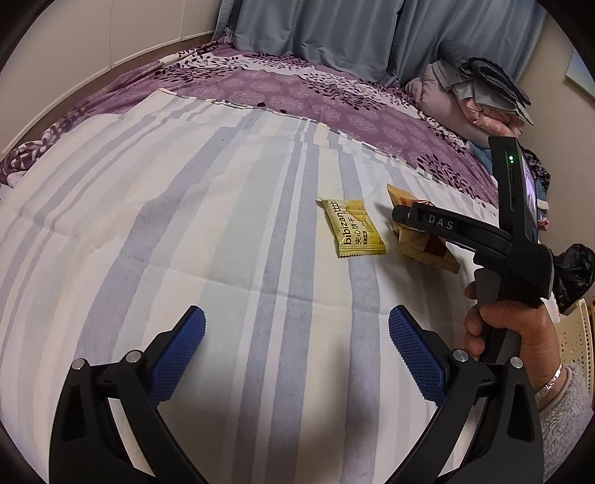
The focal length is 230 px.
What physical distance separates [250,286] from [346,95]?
82.7 cm

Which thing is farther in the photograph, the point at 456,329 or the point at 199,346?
the point at 456,329

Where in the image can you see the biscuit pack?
[353, 230]

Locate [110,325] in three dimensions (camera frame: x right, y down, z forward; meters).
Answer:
(-0.128, 0.056, 0.112)

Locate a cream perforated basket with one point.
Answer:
(576, 342)

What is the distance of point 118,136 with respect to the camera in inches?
9.72

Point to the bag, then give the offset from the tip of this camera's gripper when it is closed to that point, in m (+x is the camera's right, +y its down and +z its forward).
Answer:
(428, 250), offset (0.126, -0.030, 0.060)

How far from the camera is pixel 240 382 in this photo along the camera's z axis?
0.395ft

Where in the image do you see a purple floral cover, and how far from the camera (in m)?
[298, 93], 0.598 m

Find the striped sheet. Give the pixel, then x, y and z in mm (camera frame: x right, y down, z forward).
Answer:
(186,223), at (-92, -18, 180)

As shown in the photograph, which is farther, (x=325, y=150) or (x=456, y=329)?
(x=325, y=150)

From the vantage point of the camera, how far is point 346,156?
0.34 meters

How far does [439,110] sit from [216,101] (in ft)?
3.47

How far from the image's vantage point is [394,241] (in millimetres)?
228

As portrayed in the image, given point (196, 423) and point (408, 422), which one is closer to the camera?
point (196, 423)

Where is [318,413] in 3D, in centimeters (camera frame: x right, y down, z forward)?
(1.5, 10.9, 11.8)

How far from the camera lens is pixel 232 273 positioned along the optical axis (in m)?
0.16

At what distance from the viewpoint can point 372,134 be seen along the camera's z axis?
0.55 meters

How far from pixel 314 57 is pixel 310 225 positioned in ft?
3.97

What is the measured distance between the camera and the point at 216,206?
0.657 feet

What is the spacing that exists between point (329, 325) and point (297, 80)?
32.53 inches

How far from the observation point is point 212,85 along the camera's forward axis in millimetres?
525
